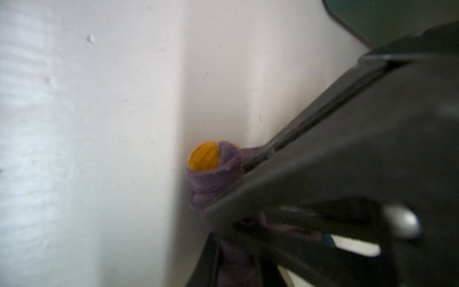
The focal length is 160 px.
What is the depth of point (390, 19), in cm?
13.7
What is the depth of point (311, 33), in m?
0.135
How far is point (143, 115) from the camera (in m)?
0.074
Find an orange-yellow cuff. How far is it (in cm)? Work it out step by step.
Pixel: (204, 157)
Edges: (189, 158), (219, 155)
Apparent size = √((219 − 189)² + (158 − 155)²) = 30 px
Physical size ≈ 1.5 cm
Depth = focal length × physical size ÷ apparent size = 160 × 1.5 ÷ 30 = 8.0 cm
